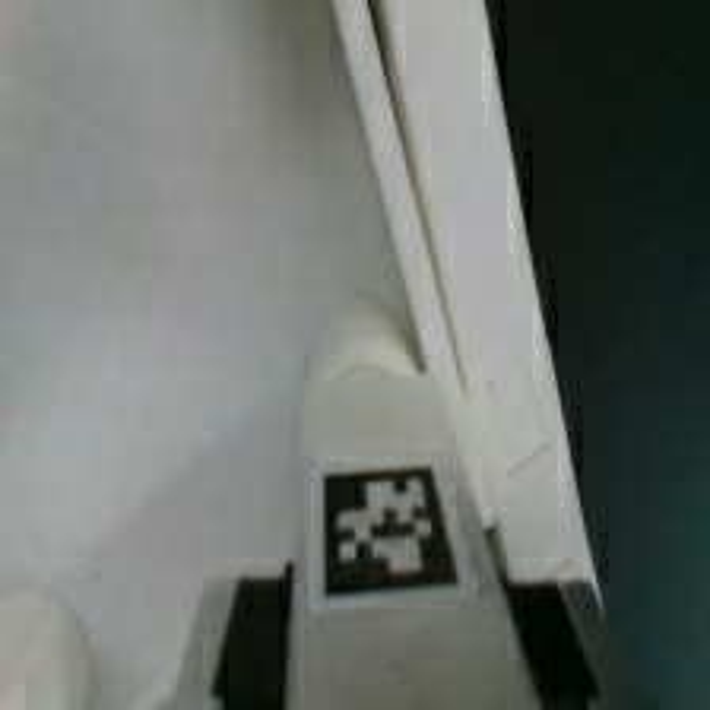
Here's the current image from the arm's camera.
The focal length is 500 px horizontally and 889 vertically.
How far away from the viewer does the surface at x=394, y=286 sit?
144 millimetres.
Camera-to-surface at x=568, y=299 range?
150 millimetres.
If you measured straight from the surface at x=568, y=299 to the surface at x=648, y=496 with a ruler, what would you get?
48 millimetres.
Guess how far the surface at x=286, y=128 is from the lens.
136 millimetres.
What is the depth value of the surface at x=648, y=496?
162 millimetres.
